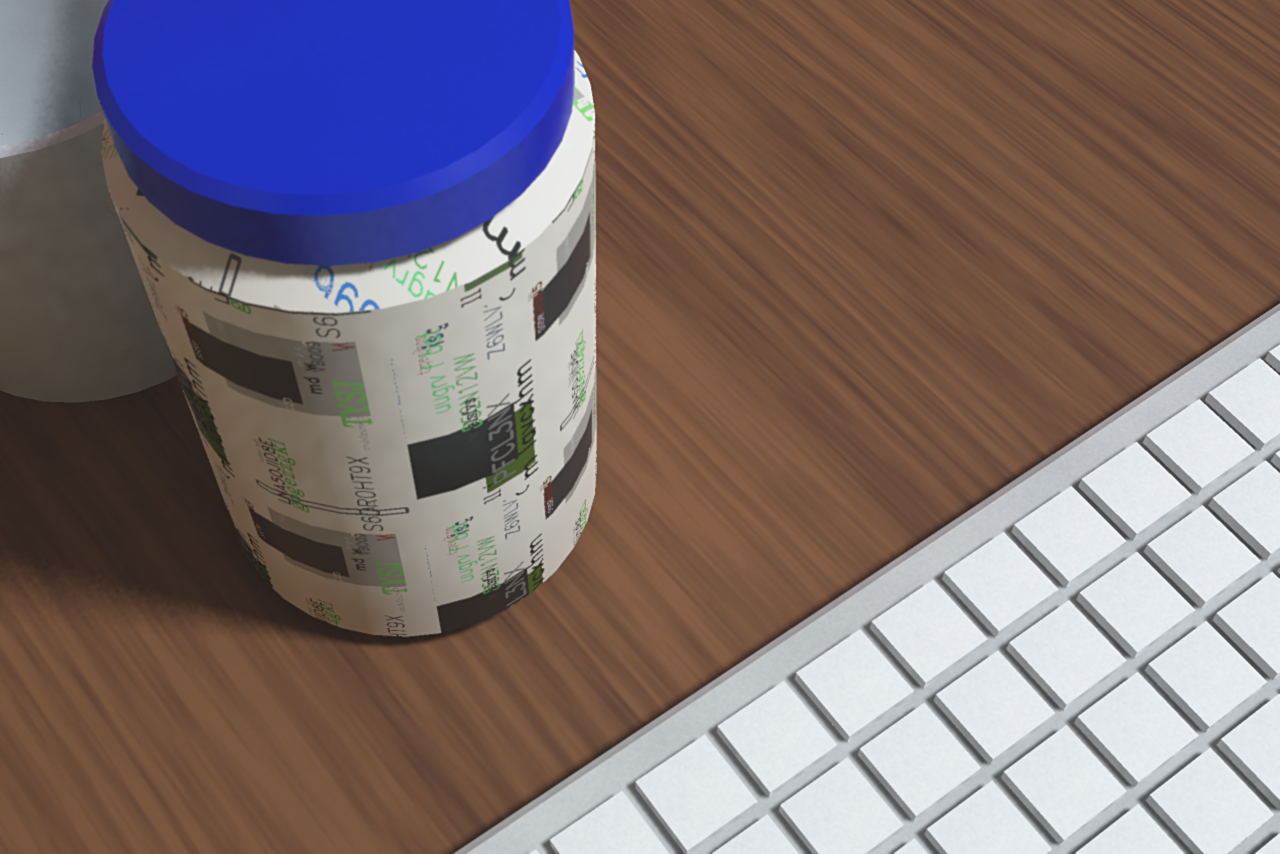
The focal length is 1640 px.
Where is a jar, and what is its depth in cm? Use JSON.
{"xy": [370, 284], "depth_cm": 24.1}
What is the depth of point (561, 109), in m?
0.246
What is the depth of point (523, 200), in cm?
24.9
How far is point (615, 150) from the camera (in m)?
0.412
